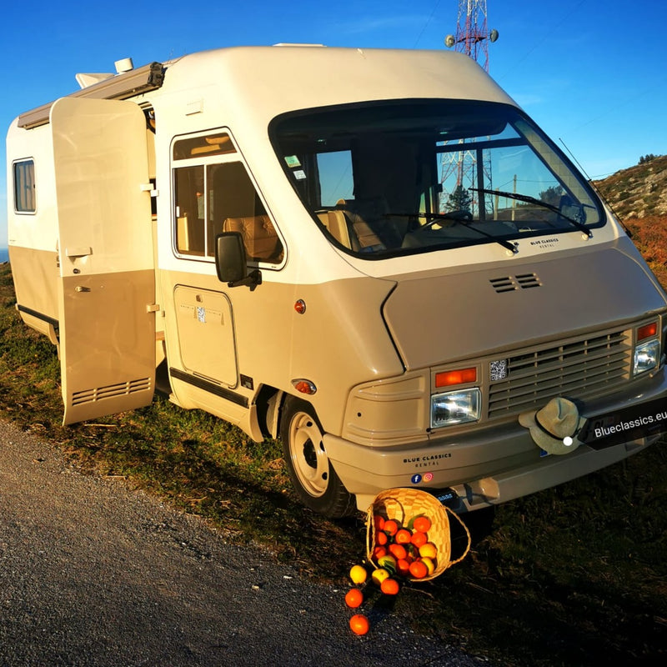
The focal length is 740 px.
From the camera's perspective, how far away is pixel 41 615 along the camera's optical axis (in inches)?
152

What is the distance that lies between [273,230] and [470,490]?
77.7 inches

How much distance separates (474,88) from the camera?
5.48 m

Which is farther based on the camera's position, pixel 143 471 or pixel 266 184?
pixel 143 471

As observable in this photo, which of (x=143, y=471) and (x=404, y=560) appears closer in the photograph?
(x=404, y=560)

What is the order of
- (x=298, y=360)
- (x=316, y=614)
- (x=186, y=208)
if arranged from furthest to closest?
(x=186, y=208), (x=298, y=360), (x=316, y=614)

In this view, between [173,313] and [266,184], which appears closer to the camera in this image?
[266,184]

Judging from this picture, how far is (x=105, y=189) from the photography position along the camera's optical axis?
238 inches

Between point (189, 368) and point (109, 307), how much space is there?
875 millimetres

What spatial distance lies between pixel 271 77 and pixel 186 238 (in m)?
1.46

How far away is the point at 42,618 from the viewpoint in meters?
3.85

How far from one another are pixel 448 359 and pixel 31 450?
408 centimetres

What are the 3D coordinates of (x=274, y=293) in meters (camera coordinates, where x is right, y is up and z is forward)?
(-0.37, 0.25, 4.66)

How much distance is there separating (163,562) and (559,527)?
2418 mm

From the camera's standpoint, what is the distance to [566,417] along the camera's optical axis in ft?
13.4

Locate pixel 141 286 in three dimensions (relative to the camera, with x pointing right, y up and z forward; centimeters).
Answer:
(-161, 39, 621)

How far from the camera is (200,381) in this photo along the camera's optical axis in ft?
19.0

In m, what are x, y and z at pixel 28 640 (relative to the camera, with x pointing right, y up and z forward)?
(-1.50, -1.51, 3.66)

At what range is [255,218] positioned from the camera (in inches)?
191

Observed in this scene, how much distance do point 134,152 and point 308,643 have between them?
167 inches

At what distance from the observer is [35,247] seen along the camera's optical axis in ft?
26.8

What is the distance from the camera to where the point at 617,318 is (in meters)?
4.50

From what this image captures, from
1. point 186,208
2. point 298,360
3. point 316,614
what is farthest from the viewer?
point 186,208
